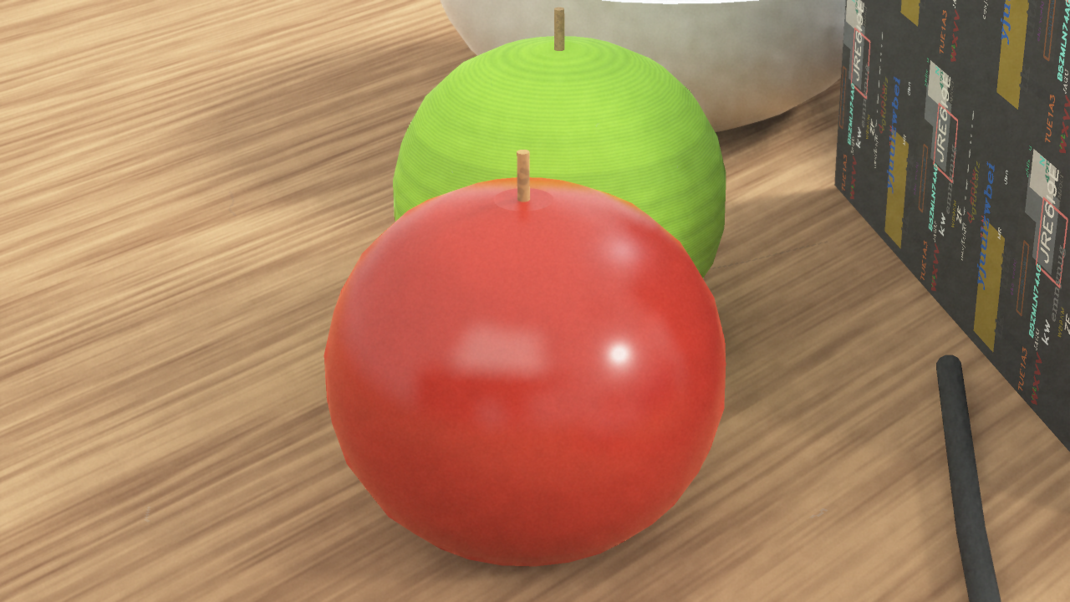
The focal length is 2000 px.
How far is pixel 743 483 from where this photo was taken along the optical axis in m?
0.448

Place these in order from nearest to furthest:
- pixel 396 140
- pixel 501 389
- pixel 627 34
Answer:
pixel 501 389 < pixel 627 34 < pixel 396 140

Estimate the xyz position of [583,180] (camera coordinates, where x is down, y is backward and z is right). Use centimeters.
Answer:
(-2.8, -45.9, 1.1)

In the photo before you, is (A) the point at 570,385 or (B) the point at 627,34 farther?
(B) the point at 627,34

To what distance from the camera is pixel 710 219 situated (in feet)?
1.575

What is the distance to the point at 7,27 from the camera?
2.459ft

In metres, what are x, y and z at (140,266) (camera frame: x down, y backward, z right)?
(-0.010, -0.555, -0.110)

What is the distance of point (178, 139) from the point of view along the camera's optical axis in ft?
2.110

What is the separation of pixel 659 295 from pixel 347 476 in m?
0.101

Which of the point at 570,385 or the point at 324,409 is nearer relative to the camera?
the point at 570,385

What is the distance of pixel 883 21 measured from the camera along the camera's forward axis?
548mm

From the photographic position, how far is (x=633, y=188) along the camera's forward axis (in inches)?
18.17

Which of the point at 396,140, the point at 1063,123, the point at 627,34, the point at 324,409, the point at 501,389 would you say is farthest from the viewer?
the point at 396,140

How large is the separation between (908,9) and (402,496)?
0.717 feet

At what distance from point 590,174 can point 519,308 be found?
3.50 inches

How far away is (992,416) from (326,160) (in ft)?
0.791

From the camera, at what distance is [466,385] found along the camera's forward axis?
1.233ft

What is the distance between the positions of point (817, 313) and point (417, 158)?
11.9cm

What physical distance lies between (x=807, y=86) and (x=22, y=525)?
0.290m

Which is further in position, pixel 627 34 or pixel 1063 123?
pixel 627 34

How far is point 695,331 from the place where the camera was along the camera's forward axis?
1.288 feet

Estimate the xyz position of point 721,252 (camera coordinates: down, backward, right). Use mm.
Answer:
(-14, -561, 52)

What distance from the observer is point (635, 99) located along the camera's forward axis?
1.541 feet
